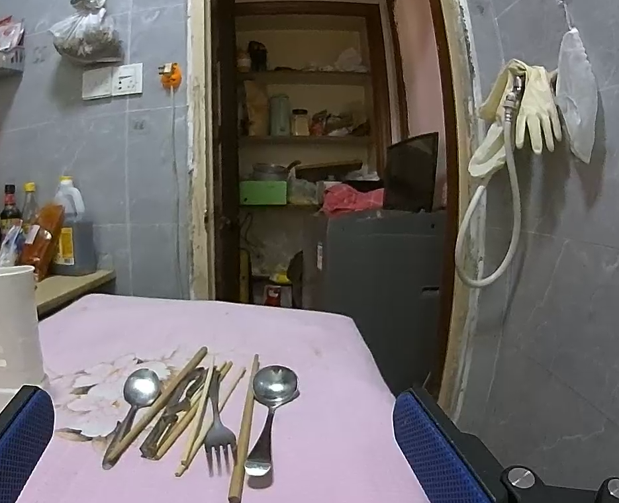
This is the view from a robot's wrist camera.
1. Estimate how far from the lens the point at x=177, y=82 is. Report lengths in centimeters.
Around 93.1cm.
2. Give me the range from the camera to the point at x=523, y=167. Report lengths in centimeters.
Around 91.9cm.
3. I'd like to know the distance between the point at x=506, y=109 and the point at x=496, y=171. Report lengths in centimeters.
Around 15.5cm.
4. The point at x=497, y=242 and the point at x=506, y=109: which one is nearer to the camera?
The point at x=506, y=109.
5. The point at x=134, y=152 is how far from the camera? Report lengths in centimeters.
Around 94.6cm.
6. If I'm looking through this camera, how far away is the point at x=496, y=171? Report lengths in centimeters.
Around 91.5cm.
